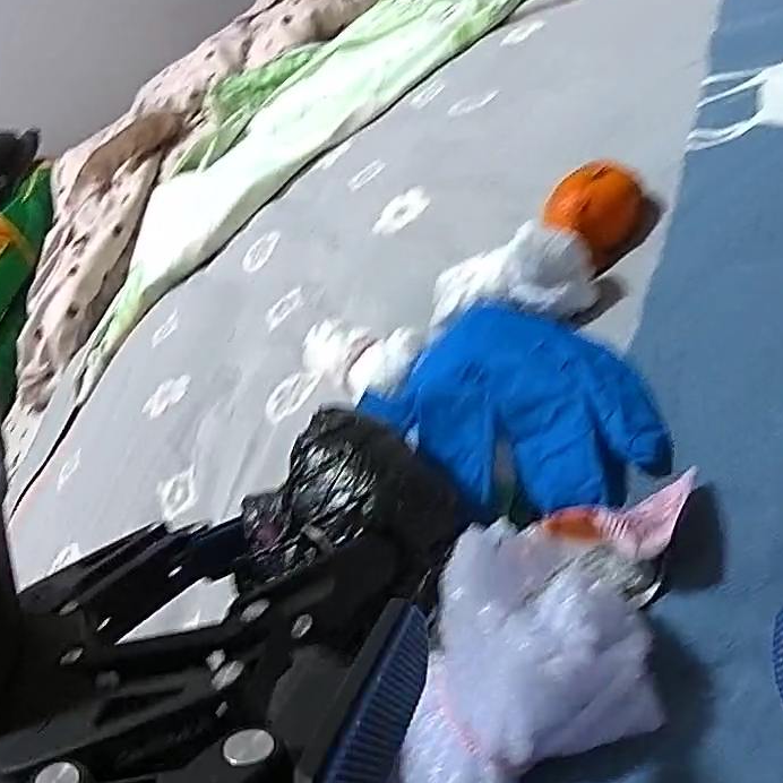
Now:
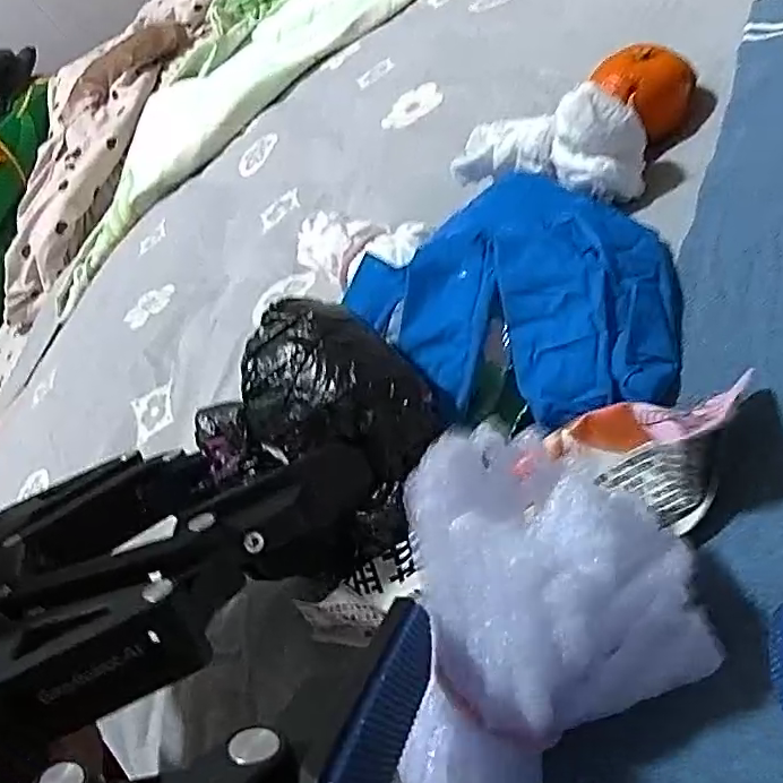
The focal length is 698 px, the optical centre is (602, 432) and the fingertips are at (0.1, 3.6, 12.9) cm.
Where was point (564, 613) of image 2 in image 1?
[552, 673]
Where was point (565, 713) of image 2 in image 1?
[541, 748]
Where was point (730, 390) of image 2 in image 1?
[670, 488]
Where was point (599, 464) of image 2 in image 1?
[563, 544]
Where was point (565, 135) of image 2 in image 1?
[520, 274]
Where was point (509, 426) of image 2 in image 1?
[517, 524]
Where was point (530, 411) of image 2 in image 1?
[538, 508]
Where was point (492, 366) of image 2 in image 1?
[503, 478]
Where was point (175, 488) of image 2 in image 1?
[204, 558]
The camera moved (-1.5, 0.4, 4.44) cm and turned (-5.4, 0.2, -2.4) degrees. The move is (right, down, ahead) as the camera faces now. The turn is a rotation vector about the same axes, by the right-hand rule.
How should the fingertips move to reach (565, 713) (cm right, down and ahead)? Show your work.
Match in image 1: (541, 748)
Lens distortion: too large to triangulate
Depth ~ 11.8 cm
Right of the camera ~ -0.7 cm
Down from the camera ~ 5.1 cm
From the fingertips = (right, down, depth) - fingertips = (-0.7, 5.1, 11.8) - (0.1, 3.6, 12.9) = (-0.8, 1.5, -1.1) cm
Is that point where the fingertips would close? maybe
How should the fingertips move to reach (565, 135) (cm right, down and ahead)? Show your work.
Match in image 1: (520, 274)
Lens distortion: too large to triangulate
Depth ~ 23.2 cm
Right of the camera ~ -1.3 cm
Down from the camera ~ -10.6 cm
From the fingertips = (right, down, depth) - fingertips = (-1.3, -10.6, 23.2) - (0.1, 3.6, 12.9) = (-1.4, -14.2, 10.3) cm
Is that point where the fingertips would close? no
